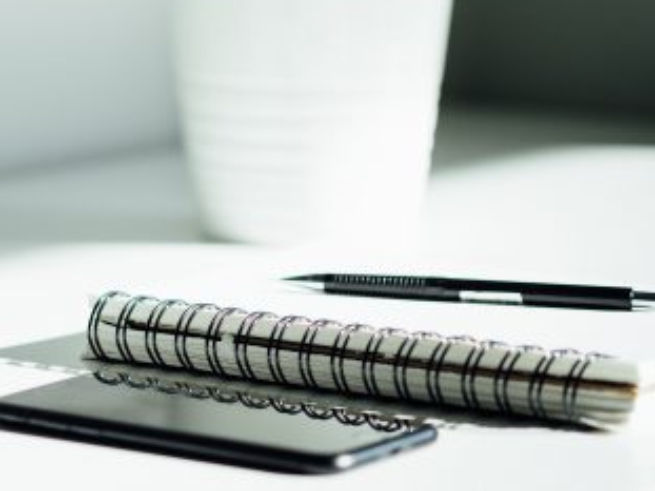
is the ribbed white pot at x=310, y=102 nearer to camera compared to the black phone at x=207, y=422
no
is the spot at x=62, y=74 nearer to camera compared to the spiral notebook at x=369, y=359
no
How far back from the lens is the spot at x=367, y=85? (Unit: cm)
110.5 centimeters.
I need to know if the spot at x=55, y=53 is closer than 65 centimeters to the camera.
no
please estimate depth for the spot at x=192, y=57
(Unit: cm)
The spot at x=192, y=57 sits about 112.6 centimeters away.
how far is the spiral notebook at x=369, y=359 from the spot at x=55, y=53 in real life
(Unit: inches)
I'd say 24.5 inches.
